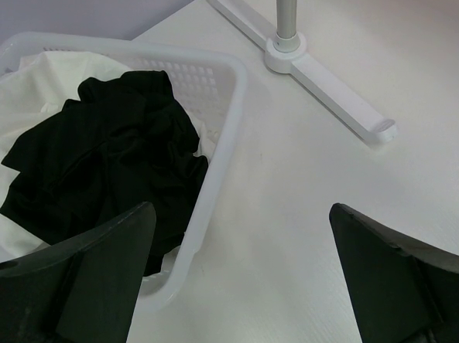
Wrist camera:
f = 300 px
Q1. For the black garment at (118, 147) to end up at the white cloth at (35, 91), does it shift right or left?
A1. left

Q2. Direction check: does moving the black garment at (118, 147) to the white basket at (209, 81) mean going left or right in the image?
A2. right

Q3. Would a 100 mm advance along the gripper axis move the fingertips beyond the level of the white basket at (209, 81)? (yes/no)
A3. No.

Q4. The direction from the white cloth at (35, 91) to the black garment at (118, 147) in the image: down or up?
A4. down

